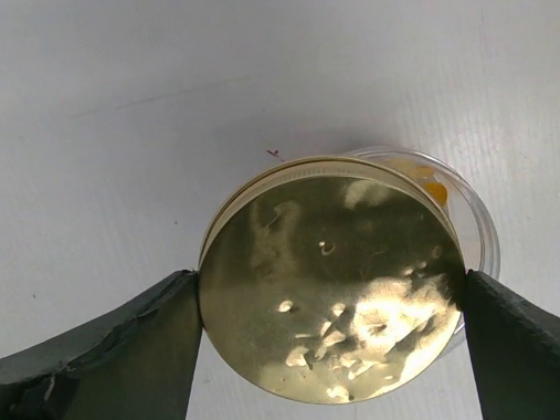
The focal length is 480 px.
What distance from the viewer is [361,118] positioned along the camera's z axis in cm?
21.3

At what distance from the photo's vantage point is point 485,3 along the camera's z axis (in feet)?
0.651

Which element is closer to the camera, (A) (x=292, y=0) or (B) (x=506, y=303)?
(B) (x=506, y=303)

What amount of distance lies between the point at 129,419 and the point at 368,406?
173 millimetres

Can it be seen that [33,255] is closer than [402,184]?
No

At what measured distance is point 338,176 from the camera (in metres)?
0.125

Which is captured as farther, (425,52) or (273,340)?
(425,52)

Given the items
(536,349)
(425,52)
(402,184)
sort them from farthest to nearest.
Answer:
(425,52), (402,184), (536,349)

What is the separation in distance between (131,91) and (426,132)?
0.431 ft

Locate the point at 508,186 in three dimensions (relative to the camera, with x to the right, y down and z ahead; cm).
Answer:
(10.6, -1.1, 21.2)

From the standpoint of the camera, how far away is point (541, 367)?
81mm

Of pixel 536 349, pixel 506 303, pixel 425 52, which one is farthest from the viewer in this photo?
pixel 425 52

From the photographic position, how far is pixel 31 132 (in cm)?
22.7

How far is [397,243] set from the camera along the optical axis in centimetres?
12.8

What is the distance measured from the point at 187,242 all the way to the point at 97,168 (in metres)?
0.051

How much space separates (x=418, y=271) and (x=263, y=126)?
0.112 m

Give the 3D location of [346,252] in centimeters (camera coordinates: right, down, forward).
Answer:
(1.8, 1.2, 12.9)

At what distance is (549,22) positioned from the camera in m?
0.197

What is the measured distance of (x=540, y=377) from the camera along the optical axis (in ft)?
0.267

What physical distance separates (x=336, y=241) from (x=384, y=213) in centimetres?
1.5

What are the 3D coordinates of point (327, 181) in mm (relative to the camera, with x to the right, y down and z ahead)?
(13, -7, 126)

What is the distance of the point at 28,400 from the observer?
0.066m

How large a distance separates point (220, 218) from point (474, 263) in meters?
0.138
